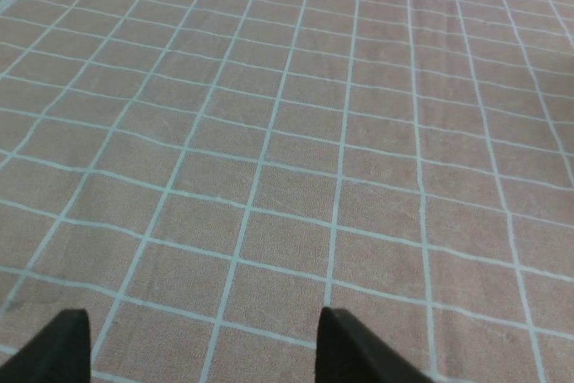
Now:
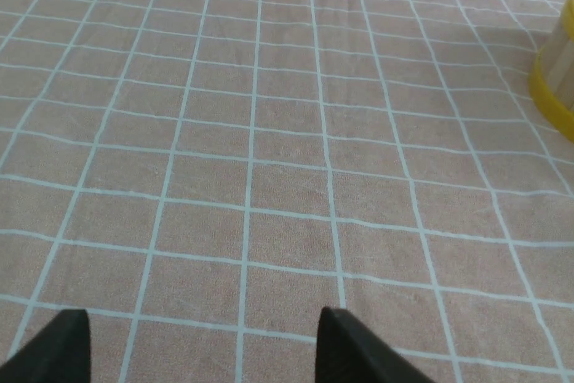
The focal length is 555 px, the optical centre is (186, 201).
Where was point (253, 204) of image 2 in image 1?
[340, 222]
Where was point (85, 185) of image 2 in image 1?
[174, 187]
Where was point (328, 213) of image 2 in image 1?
[419, 239]
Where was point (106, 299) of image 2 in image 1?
[189, 301]
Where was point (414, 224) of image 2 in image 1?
[510, 259]
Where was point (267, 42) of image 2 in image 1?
[361, 59]
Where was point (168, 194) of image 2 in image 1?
[254, 204]
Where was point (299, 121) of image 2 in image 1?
[391, 142]
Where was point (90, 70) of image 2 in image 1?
[183, 75]
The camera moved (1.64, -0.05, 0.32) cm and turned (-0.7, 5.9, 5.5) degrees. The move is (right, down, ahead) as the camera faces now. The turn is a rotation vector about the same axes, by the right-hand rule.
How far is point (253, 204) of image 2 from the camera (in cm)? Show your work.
In image 1: (340, 222)
Lens distortion: small
Without the rotation = (340, 222) rotated by (0.7, -5.9, -5.5) degrees = (281, 203)
Disparity in x = 281 - 253 = 28 px
Pixels from centre = 281 - 186 = 95 px
Depth = (focal length × move right - pixels from centre × move ahead) / disparity = (555 × 1.64 - 95 × 0.32) / 28 = (910.2 - 30.4) / 28 = 879.8 / 28 = 31.4 cm
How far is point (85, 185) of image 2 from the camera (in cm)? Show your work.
In image 1: (174, 187)
Lens distortion: small
Without the rotation = (174, 187) rotated by (0.7, -5.9, -5.5) degrees = (115, 184)
Disparity in x = 115 - 85 = 30 px
Pixels from centre = 115 - 186 = -71 px
Depth = (focal length × move right - pixels from centre × move ahead) / disparity = (555 × 1.64 - (-71) × 0.32) / 30 = (910.2 - (-22.72)) / 30 = 932.92 / 30 = 31.1 cm
